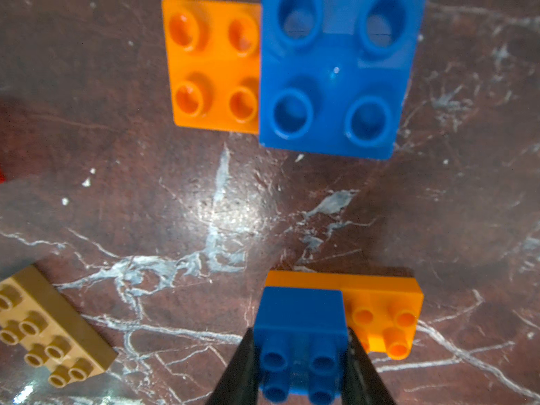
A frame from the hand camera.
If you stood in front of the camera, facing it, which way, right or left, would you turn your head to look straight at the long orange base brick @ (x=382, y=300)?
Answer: left
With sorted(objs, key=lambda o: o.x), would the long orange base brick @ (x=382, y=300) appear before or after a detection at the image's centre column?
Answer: after
